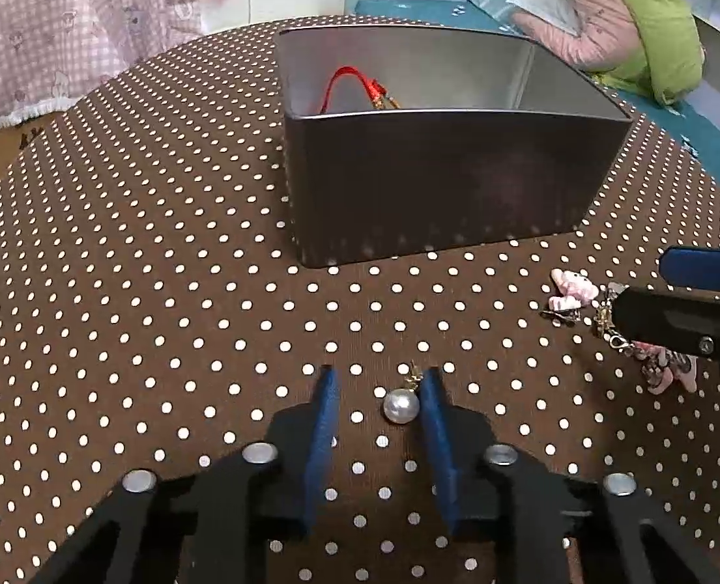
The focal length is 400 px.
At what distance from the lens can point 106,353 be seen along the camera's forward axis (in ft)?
0.438

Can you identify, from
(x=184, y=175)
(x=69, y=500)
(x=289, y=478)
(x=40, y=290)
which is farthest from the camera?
(x=184, y=175)

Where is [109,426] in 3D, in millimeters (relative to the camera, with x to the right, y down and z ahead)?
(-89, 48, 116)

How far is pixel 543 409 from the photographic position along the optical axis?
0.422ft

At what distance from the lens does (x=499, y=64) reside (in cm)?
19.3

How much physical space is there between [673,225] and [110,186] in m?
0.343

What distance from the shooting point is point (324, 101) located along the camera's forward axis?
19.6cm

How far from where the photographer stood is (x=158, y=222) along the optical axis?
17.4cm

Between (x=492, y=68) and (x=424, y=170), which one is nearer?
(x=424, y=170)

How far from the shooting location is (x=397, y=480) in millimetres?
114

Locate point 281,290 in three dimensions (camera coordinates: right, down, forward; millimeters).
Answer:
(-31, -1, 155)

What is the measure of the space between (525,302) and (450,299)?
33 mm

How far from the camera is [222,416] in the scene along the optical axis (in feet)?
0.406

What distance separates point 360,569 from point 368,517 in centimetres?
1.7

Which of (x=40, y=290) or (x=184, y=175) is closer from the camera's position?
(x=40, y=290)

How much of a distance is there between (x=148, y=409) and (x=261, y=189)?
116 mm

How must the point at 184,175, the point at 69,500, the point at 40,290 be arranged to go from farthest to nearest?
the point at 184,175, the point at 40,290, the point at 69,500

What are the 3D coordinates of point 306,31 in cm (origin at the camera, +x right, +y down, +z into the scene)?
(-2.7, -12.4, 16.0)

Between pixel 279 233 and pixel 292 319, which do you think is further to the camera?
pixel 279 233

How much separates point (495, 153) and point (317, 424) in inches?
4.26

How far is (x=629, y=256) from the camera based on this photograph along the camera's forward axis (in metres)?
0.176

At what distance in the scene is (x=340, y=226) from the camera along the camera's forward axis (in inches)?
5.73

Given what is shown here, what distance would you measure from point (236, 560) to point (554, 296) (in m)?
0.155
